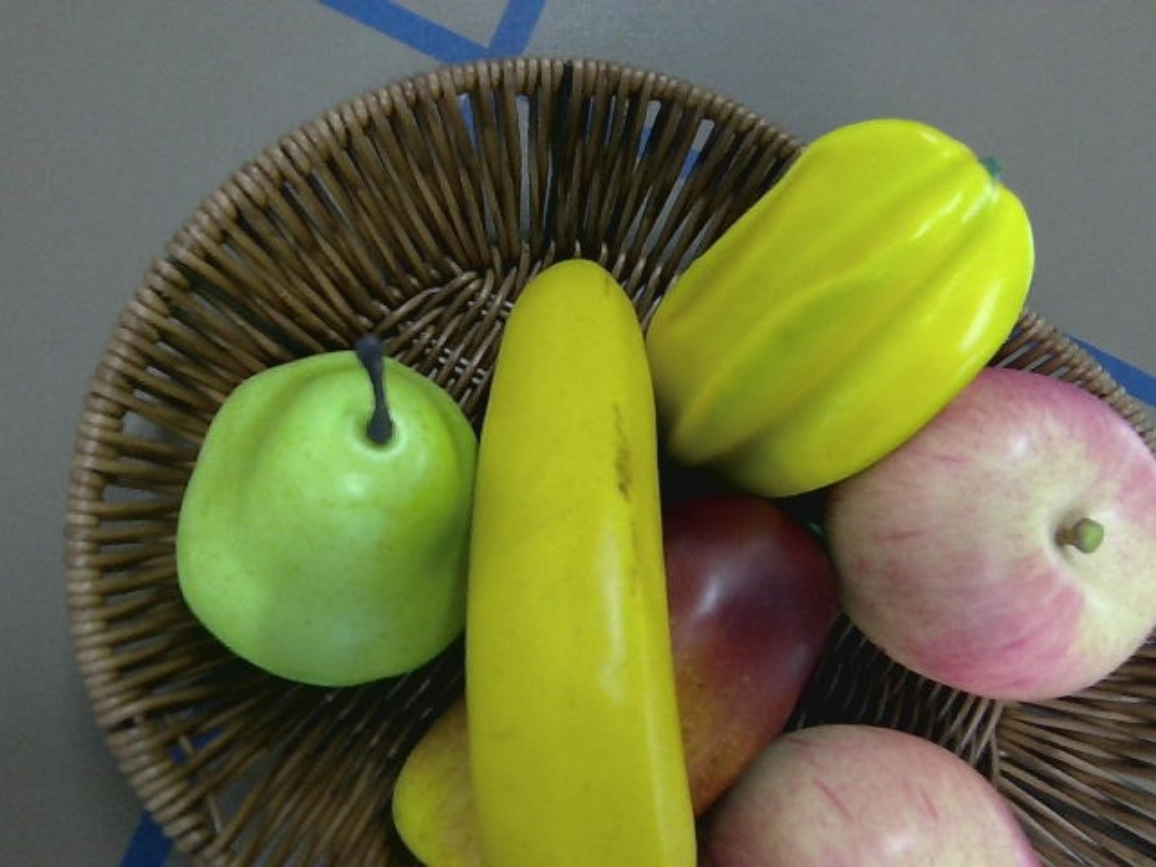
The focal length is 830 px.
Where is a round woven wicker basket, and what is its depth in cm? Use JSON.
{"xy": [400, 215], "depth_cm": 22.0}
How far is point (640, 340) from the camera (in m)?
0.192
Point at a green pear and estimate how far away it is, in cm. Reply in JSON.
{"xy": [322, 528], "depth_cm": 15.3}
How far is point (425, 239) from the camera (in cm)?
22.4
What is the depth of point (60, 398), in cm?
22.0
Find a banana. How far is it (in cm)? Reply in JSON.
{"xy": [575, 741], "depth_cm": 14.3}
